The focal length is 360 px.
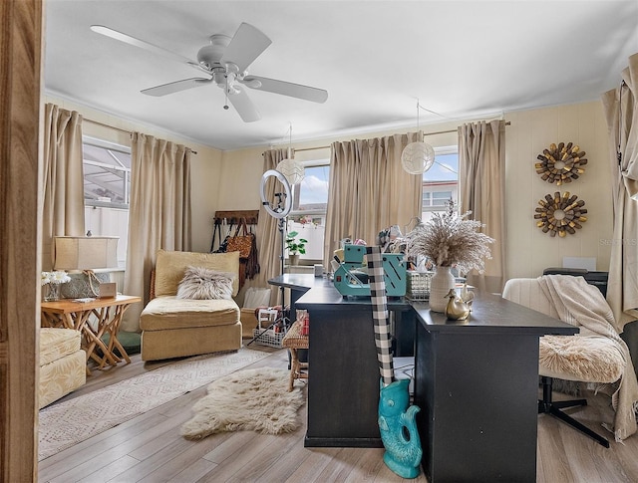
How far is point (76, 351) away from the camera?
2.60m

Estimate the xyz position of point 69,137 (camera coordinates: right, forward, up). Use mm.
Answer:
(-2399, 3447, 996)

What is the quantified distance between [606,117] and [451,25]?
66.0 inches

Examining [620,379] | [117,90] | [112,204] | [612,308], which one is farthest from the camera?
[112,204]

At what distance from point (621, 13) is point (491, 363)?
2147mm

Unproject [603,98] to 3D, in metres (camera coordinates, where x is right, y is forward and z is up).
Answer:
(2.30, 2.90, 1.16)

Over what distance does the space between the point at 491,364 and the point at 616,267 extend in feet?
6.26

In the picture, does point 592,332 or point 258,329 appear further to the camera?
point 258,329

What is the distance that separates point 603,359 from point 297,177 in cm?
319

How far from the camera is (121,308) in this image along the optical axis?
323cm

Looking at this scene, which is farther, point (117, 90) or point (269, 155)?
point (269, 155)

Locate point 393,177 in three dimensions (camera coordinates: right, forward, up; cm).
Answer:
(82, 395, 70)

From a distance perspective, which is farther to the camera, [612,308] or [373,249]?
[612,308]

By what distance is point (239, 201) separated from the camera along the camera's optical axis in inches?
202

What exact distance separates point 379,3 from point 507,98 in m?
1.80

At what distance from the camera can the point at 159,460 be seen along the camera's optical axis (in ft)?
5.92

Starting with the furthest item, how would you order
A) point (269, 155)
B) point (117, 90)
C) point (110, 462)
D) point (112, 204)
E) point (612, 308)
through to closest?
point (269, 155)
point (112, 204)
point (117, 90)
point (612, 308)
point (110, 462)

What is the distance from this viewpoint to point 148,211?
418cm

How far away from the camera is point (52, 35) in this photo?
241 centimetres

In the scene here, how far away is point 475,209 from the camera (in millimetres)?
3510

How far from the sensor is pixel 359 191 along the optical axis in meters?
4.12

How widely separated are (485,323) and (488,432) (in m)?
0.49

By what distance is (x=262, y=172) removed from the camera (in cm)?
491
